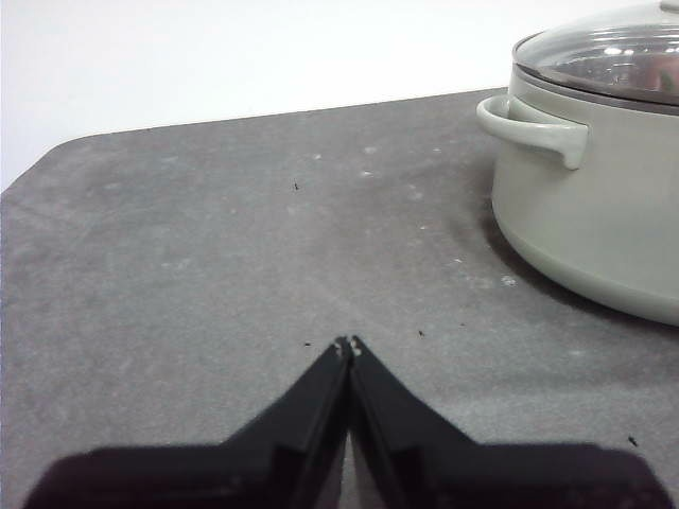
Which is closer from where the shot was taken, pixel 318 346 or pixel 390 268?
pixel 318 346

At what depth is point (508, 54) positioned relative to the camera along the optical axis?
0.778 meters

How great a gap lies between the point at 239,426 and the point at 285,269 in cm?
15.0

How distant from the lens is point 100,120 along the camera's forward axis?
740mm

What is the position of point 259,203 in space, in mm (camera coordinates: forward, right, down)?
(498, -91, -54)

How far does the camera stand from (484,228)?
1.368 feet

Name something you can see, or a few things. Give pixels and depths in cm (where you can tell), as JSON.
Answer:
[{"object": "pot", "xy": [595, 224], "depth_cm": 27.3}, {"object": "lid", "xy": [610, 59]}]

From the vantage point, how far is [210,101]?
29.47 inches

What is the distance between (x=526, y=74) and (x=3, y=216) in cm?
53.5

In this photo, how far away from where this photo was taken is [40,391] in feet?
0.981

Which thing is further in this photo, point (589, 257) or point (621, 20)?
point (621, 20)

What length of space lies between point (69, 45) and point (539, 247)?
27.63 inches

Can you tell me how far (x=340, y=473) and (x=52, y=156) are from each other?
0.720 metres

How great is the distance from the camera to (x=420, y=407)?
0.298ft

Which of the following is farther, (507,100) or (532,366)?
(507,100)

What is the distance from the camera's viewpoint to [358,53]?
74.4 cm

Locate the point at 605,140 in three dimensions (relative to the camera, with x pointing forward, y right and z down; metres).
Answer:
(0.252, 0.134, -0.060)

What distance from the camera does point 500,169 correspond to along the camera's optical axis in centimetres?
35.1
